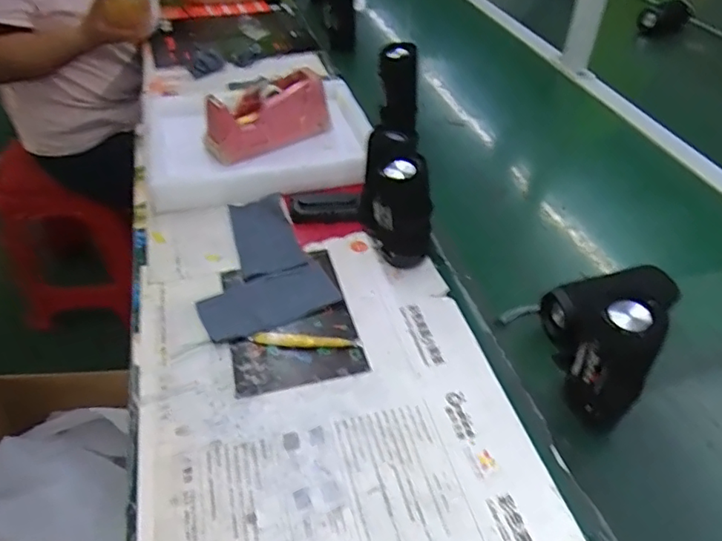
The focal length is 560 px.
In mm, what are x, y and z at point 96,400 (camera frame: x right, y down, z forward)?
(-518, 255, 1091)

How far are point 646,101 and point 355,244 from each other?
121.0cm

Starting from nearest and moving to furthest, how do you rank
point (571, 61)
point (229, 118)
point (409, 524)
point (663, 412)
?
point (409, 524)
point (663, 412)
point (229, 118)
point (571, 61)

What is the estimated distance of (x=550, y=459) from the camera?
1.753 feet

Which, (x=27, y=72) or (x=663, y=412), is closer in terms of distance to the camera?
(x=663, y=412)

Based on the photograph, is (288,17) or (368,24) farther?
(288,17)

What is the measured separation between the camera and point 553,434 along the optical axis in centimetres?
56.2

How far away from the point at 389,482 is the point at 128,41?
1090 mm

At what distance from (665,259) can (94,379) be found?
1.052m

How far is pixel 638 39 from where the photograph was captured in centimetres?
150.3

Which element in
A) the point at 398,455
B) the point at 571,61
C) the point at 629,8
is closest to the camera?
the point at 398,455

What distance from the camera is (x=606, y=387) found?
52.9 cm

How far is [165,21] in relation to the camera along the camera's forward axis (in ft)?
5.070

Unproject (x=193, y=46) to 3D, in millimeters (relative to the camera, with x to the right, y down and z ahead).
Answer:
(-393, -526, 1307)

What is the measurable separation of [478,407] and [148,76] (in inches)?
39.64

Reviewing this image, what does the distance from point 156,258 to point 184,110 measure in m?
0.342

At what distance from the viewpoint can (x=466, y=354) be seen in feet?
2.032

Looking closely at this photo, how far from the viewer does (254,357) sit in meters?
0.622

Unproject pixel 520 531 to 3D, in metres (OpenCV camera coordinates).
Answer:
(0.139, 0.227, 0.485)

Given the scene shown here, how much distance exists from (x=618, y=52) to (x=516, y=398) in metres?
1.293

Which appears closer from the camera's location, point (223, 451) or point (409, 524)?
point (409, 524)

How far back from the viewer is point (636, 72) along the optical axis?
153.4 centimetres

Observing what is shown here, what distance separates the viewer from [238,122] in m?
0.871
